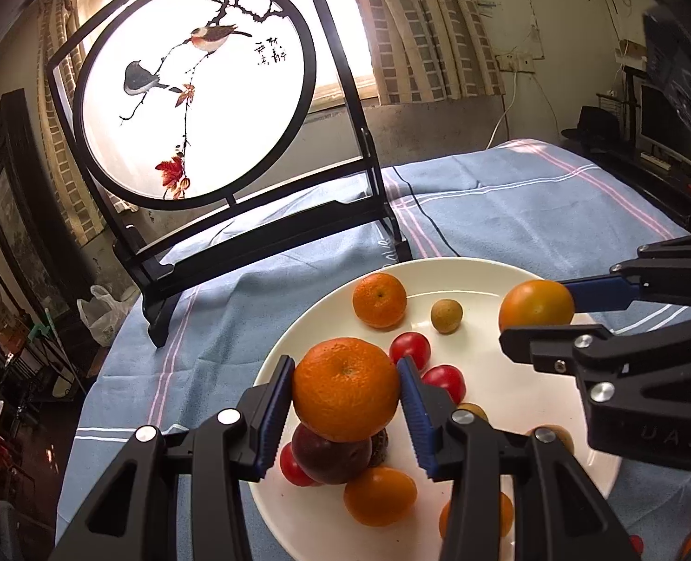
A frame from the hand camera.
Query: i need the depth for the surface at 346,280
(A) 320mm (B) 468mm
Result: A
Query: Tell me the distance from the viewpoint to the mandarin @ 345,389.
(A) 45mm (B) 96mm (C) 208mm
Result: B
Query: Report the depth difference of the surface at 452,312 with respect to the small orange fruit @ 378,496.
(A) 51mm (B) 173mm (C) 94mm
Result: C
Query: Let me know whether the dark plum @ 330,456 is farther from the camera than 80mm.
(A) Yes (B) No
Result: A
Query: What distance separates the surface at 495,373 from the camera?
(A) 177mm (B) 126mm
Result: A
